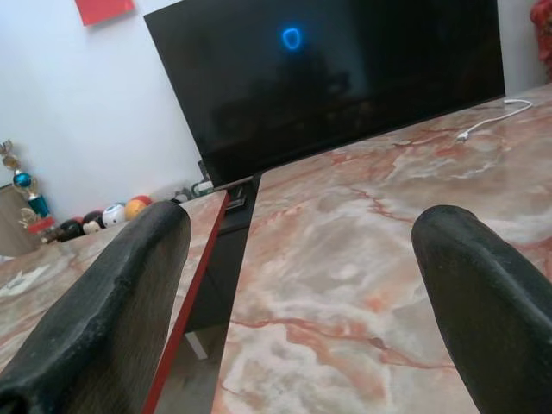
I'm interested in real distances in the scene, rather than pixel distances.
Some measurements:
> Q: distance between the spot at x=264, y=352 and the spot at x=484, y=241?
26.0 cm
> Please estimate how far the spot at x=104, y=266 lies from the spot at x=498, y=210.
41.3 cm
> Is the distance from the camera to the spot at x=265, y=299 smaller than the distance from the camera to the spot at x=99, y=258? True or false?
false
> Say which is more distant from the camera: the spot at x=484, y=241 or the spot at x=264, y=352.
the spot at x=264, y=352
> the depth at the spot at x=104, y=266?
6.9 cm
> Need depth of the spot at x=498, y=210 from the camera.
37.7 cm
